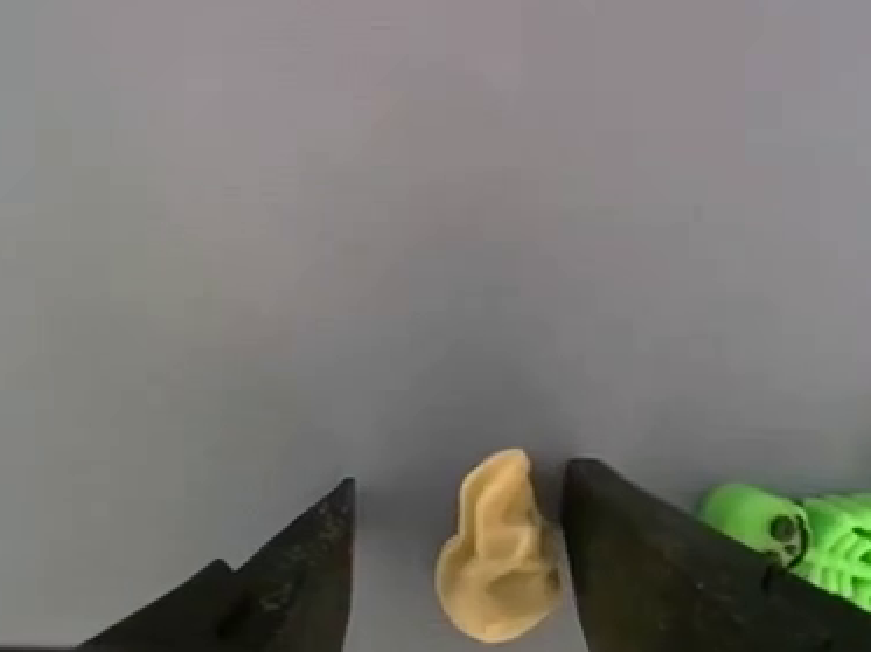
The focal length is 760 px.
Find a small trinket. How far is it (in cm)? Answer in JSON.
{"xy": [500, 552], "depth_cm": 9.7}
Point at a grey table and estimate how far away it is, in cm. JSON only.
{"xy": [323, 176], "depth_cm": 10.2}
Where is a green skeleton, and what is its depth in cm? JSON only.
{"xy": [839, 555], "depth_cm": 9.6}
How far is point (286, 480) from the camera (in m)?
0.11
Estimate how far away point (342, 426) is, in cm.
10.6
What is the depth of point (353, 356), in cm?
10.5
